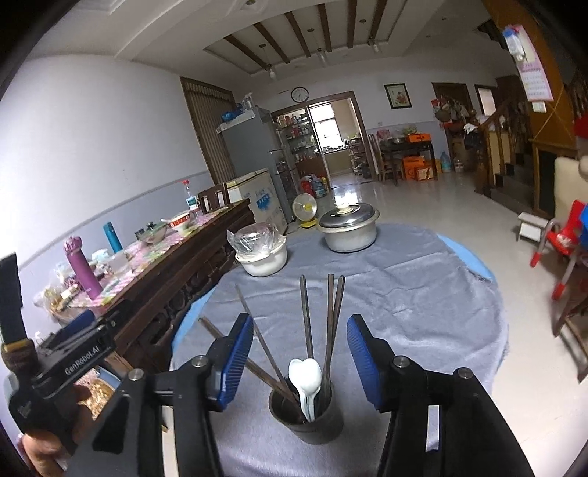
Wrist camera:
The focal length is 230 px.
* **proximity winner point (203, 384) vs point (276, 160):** point (203, 384)
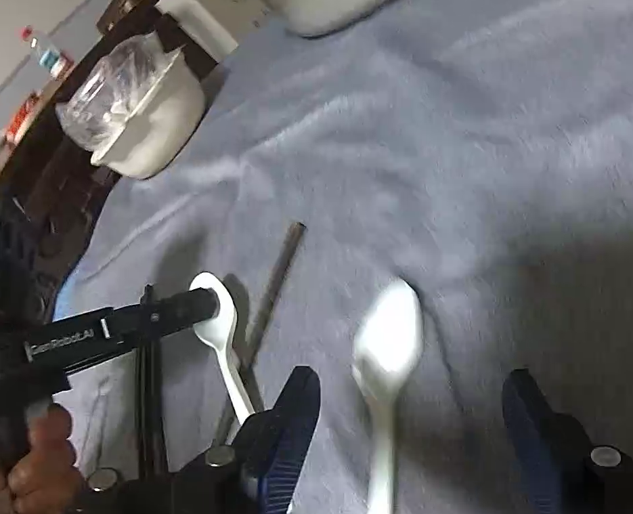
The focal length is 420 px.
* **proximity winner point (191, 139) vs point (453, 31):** point (453, 31)
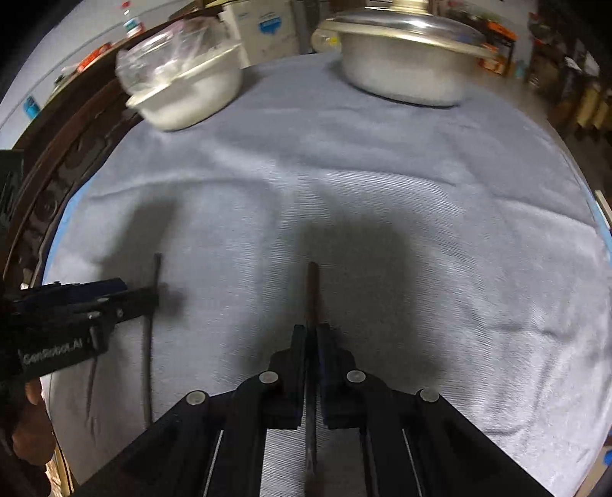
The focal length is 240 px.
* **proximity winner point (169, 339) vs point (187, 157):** point (169, 339)
